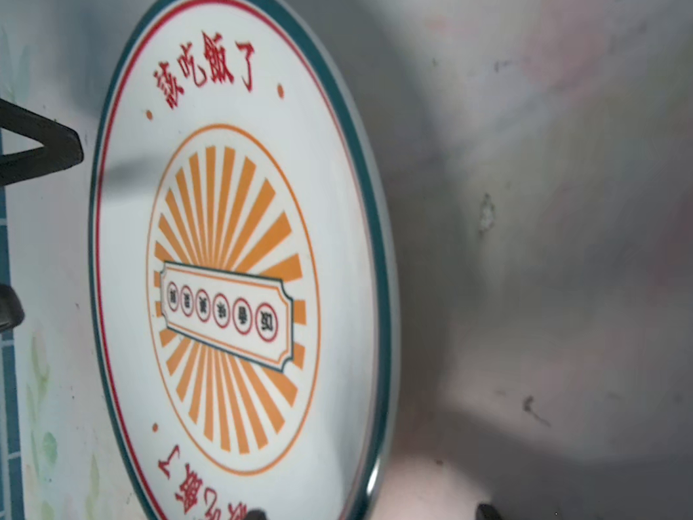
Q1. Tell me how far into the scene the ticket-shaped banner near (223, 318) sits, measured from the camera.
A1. 155 mm

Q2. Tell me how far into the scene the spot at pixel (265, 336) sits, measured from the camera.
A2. 138 mm

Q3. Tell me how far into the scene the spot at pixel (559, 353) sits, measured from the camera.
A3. 82 mm

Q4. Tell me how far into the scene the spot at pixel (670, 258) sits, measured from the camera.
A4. 70 mm

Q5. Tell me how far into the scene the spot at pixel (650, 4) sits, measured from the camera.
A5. 70 mm

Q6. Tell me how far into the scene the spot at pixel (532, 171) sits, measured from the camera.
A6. 84 mm

